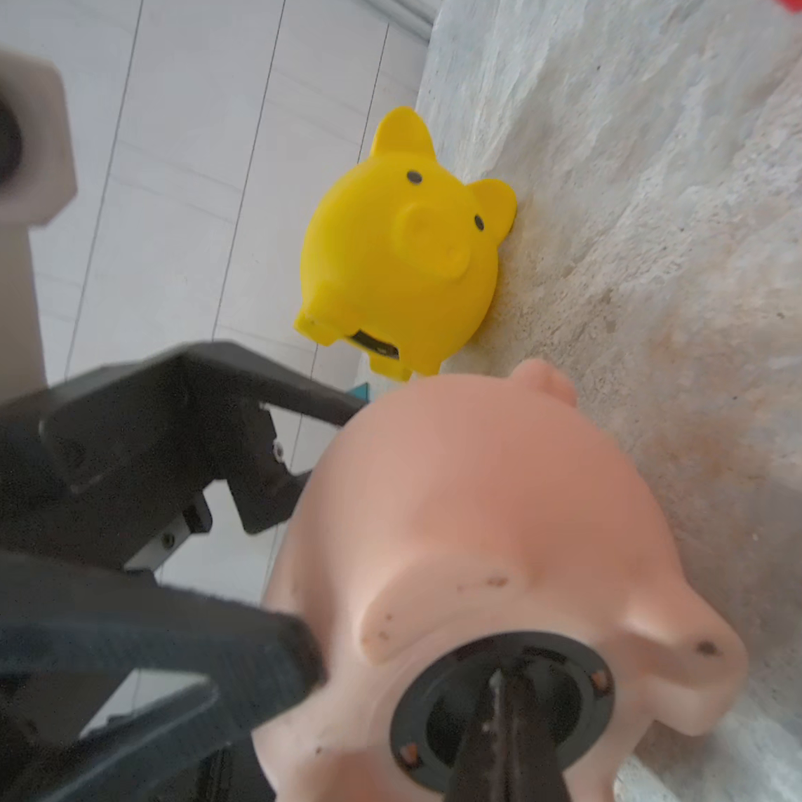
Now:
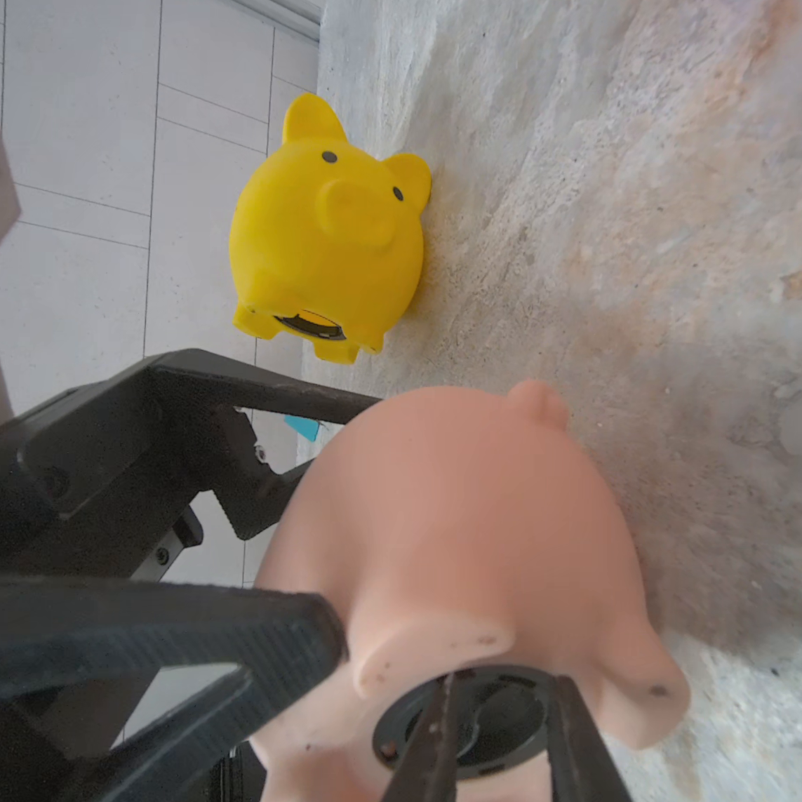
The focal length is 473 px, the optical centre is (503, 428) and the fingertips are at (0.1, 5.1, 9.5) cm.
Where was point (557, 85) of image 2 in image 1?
[673, 140]
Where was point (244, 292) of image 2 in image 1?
[306, 302]
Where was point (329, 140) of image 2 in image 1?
[417, 158]
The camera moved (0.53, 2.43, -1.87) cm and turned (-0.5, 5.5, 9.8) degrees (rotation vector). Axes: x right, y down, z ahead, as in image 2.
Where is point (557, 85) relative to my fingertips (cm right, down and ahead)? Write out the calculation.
Same point in image 1: (673, 140)
Lens distortion: small, but non-square pixels can throw off triangulation
Estimated depth ≈ 19.2 cm
Right of the camera ≈ 2.2 cm
Down from the camera ≈ -13.0 cm
From the fingertips = (right, down, depth) - fingertips = (2.2, -13.0, 19.2) - (0.1, 5.1, 9.5) = (2.1, -18.1, 9.7) cm
Between the fingers? no
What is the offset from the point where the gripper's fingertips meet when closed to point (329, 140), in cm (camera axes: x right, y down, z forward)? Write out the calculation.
Same point in image 1: (417, 158)
Lens distortion: small, but non-square pixels can throw off triangulation
Estimated depth ≈ 25.1 cm
Right of the camera ≈ -9.2 cm
Down from the camera ≈ -14.3 cm
From the fingertips = (right, down, depth) - fingertips = (-9.2, -14.3, 25.1) - (0.1, 5.1, 9.5) = (-9.3, -19.4, 15.6) cm
Between the fingers? no
